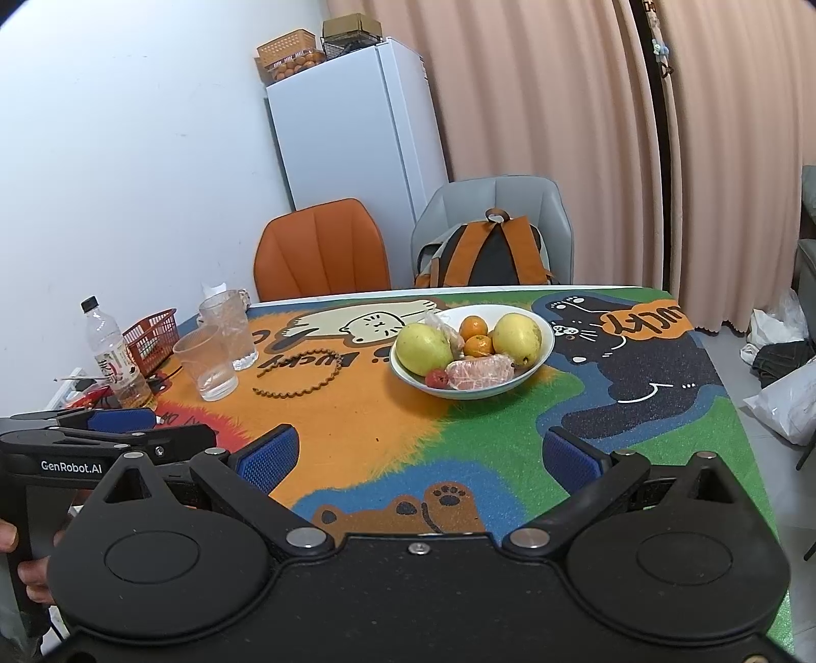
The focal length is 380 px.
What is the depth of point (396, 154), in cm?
121.6
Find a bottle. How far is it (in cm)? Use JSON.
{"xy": [112, 357], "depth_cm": 46.6}
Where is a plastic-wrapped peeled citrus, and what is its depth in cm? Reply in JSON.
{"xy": [477, 372], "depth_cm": 42.6}
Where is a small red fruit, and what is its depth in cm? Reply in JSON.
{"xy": [436, 378], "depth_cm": 42.8}
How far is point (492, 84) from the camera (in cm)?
137.4
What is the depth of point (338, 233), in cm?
130.2
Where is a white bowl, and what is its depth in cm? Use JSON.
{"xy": [546, 334], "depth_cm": 45.0}
